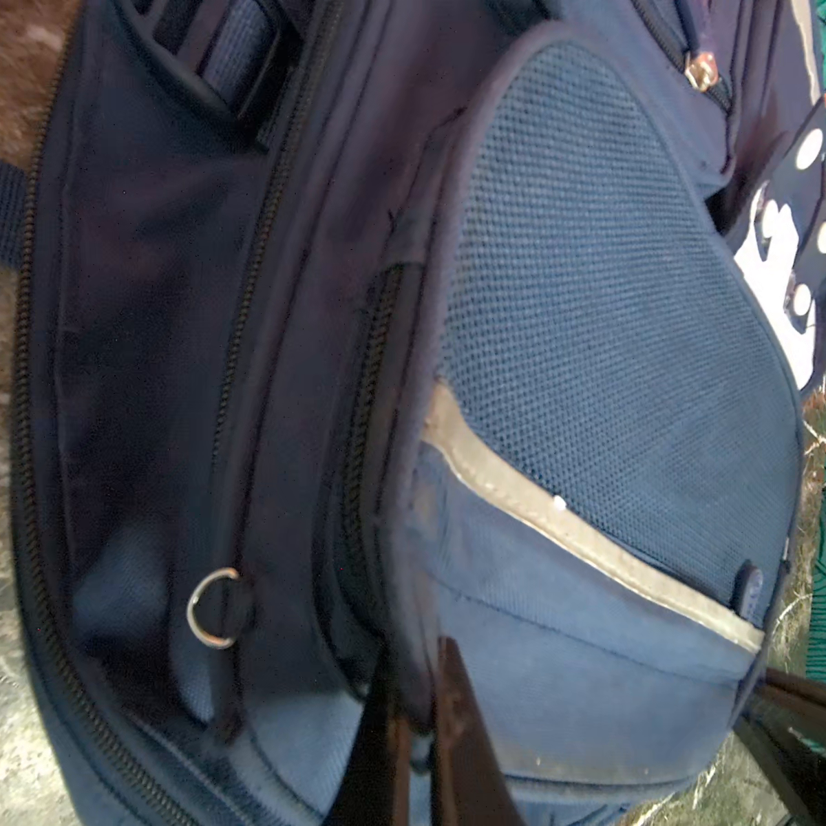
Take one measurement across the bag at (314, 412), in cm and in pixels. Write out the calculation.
Physical size ≈ 28.7 cm
Endpoints: (12, 412), (800, 412)
Size in pixels = 800 − 12 = 788 px
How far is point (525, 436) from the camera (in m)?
0.104
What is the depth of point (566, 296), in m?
0.105
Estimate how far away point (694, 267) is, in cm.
13.8
